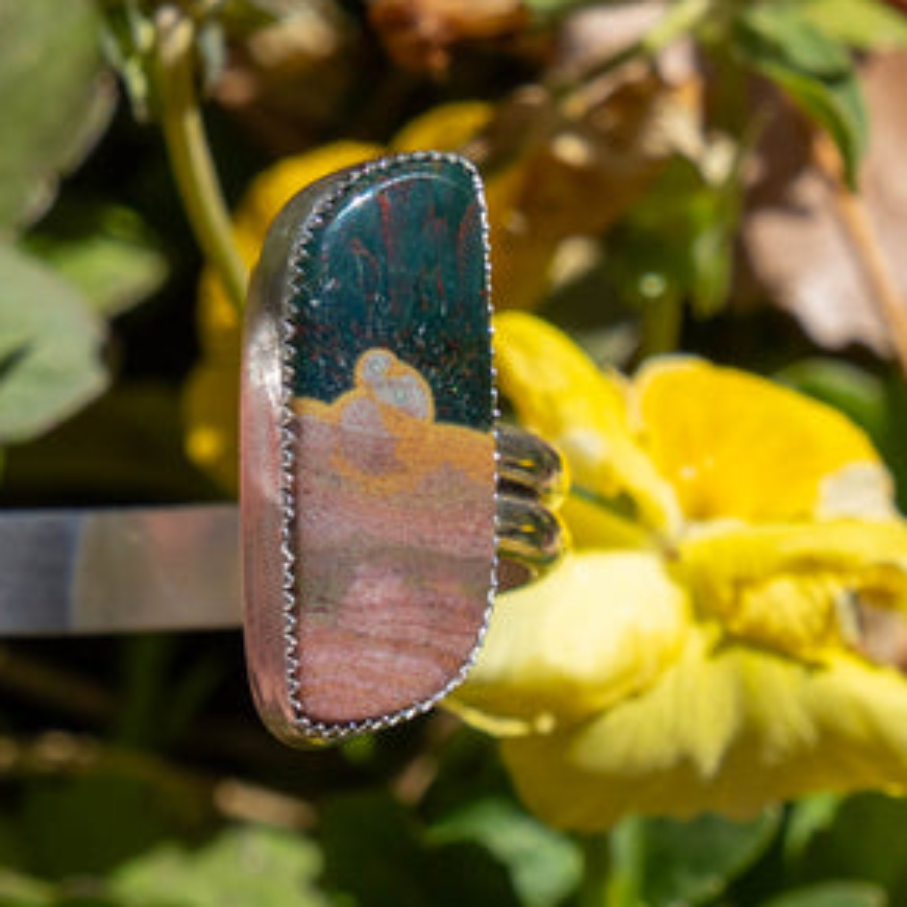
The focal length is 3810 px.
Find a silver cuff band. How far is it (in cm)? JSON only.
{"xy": [35, 558], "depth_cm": 21.9}
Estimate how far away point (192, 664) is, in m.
0.33
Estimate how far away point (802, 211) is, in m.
0.30
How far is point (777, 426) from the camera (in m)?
0.24
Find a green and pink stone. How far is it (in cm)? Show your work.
Position in the image: (367, 448)
Edge pixels: (348, 730), (392, 154)
Size in the image = √((392 − 348)² + (730 − 154)²) = 578 px
Actual size ≈ 3.0 cm
Depth = focal length × actual size ÷ size in the image = 3810 × 3.0 ÷ 578 = 19.8 cm
